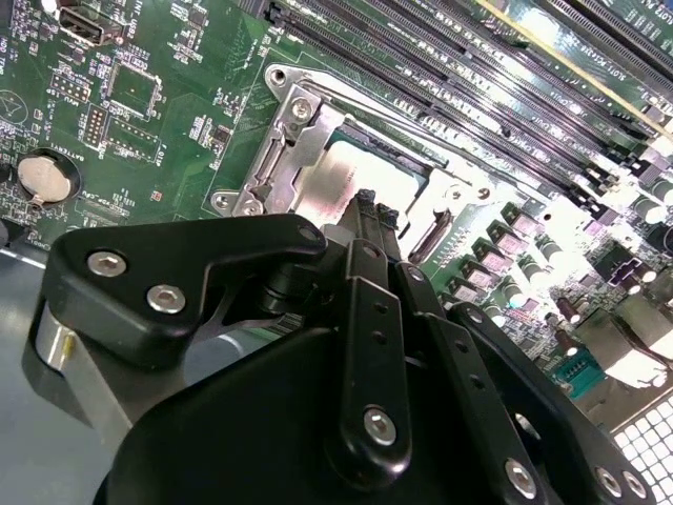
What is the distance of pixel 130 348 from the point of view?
0.07m

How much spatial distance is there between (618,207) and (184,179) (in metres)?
0.17

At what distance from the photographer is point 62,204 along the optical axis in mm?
177

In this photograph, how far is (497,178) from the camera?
0.17m

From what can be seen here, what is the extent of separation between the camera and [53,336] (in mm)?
72

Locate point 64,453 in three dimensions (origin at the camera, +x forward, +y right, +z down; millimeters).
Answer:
(179, -117, 89)

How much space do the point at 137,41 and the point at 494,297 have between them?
0.18m

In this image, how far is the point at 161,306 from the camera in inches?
2.72

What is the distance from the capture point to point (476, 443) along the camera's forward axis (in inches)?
2.69

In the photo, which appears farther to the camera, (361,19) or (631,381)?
(631,381)

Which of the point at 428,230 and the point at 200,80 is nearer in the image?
the point at 200,80

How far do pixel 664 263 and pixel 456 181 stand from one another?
4.43 inches

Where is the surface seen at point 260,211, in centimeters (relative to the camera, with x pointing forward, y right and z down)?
(17.2, -3.1, -1.6)

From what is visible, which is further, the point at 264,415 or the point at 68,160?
the point at 68,160

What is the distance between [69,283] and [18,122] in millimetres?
134

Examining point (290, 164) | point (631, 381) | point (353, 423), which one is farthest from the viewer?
point (631, 381)

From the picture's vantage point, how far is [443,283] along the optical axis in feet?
0.65

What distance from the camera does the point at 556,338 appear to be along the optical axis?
213mm

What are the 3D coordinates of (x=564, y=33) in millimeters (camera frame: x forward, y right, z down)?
(141, 78, -74)

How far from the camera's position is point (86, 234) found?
2.95 inches

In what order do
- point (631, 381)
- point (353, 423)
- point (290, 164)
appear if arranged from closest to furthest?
1. point (353, 423)
2. point (290, 164)
3. point (631, 381)

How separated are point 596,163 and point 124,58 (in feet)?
0.60

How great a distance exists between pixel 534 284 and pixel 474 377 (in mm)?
121
